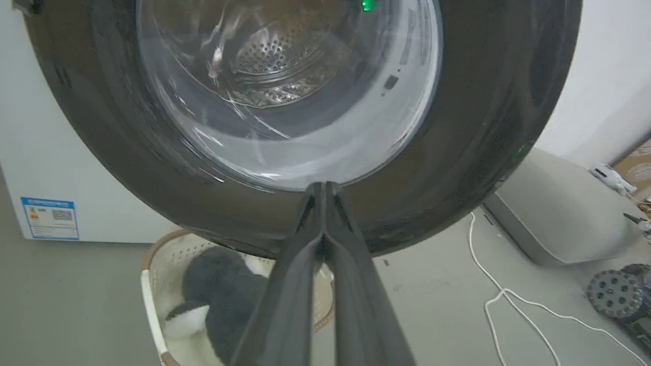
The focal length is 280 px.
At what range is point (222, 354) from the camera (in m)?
0.435

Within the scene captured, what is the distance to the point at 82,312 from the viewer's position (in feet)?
1.479

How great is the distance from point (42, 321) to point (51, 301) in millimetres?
32

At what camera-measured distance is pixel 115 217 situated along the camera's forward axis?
1.538 ft

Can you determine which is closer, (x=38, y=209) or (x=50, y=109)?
(x=50, y=109)

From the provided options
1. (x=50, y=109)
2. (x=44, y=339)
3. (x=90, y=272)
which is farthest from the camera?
(x=90, y=272)

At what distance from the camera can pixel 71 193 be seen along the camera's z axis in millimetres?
417

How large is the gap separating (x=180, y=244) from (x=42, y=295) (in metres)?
0.243

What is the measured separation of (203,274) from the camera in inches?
19.60

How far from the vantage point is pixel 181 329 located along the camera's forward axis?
455mm

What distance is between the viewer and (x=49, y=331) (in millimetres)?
414

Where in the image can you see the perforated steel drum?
[275,62]

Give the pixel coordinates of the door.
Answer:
(309, 91)

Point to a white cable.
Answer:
(505, 291)

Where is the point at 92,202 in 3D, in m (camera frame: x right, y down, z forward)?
(-0.371, 0.032, 0.437)

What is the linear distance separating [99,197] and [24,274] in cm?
19.8

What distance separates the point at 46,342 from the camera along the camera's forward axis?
1.322 ft

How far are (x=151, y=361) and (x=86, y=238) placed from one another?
24.3cm

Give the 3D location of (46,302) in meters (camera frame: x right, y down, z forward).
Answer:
(-0.452, 0.195, 0.437)
